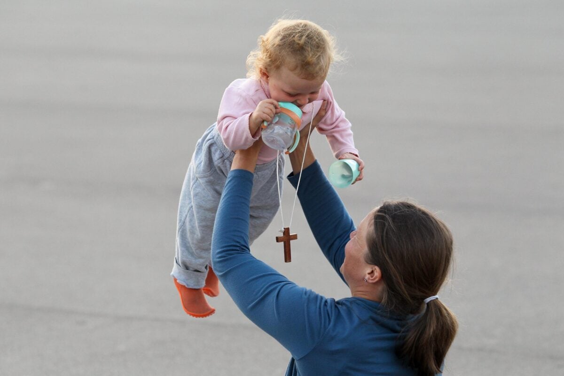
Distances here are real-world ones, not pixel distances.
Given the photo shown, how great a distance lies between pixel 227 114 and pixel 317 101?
1.23 feet

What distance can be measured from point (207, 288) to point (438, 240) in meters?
1.62

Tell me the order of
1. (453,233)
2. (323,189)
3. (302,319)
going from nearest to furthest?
(302,319) < (323,189) < (453,233)

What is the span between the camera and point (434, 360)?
4.18m

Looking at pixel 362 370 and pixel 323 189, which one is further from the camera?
pixel 323 189

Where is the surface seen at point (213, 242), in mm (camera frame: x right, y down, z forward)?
(-204, 160, 4270)

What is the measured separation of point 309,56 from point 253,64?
37cm

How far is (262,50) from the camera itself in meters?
4.21

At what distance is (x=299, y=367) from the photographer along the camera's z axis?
13.6 ft

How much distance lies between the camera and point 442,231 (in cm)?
417

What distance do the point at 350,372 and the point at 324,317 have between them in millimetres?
170

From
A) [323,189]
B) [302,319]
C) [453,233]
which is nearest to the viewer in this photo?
[302,319]

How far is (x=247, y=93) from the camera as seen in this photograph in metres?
4.39

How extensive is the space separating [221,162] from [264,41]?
57 cm

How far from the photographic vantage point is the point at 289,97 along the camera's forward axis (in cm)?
426

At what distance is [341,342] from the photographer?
4.00m

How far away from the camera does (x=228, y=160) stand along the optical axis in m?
4.60

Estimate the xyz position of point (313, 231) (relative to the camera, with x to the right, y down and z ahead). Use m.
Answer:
(0.11, 0.15, 5.03)

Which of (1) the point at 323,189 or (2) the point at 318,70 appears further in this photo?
(1) the point at 323,189

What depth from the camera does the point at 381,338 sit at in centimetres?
407

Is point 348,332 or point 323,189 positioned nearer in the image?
point 348,332

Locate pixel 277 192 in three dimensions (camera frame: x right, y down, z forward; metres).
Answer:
(-0.02, 0.02, 4.94)

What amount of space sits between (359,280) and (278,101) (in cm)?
58
